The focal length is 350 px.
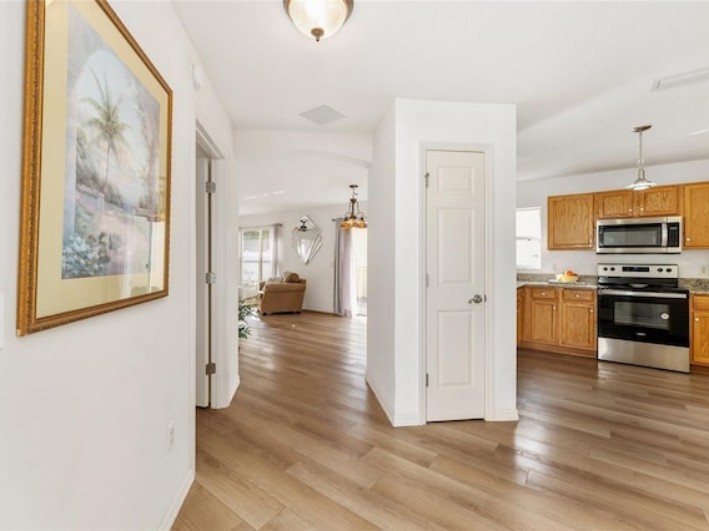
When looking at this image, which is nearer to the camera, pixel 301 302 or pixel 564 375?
pixel 564 375

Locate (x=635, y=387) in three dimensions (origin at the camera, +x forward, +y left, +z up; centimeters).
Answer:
(346, -268, -116)

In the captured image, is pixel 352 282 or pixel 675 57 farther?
pixel 352 282

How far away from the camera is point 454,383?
107 inches

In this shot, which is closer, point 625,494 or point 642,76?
point 625,494

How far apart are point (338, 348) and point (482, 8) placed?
12.9 feet

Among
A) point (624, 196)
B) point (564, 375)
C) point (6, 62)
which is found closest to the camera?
point (6, 62)

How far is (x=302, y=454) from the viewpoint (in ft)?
7.13

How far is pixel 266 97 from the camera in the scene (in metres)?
2.51

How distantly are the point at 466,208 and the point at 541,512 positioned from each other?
1899 millimetres

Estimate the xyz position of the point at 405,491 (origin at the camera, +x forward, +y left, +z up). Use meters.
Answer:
(1.86, -0.26, -1.20)

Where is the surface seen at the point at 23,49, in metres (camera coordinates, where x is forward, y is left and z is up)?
(0.73, 0.73, 0.48)

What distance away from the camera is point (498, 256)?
8.84 ft

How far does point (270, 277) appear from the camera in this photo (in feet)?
29.3

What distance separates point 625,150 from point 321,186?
13.2 ft

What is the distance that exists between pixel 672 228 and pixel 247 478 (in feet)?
16.5

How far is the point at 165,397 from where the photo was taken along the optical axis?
1545 mm

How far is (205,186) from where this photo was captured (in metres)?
2.71

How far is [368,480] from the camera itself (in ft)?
6.37

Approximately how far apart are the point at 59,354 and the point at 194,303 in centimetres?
107

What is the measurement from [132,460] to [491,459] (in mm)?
1957

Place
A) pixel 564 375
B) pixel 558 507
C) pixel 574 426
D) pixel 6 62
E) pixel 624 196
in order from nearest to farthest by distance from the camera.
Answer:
pixel 6 62
pixel 558 507
pixel 574 426
pixel 564 375
pixel 624 196

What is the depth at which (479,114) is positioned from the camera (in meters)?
2.70
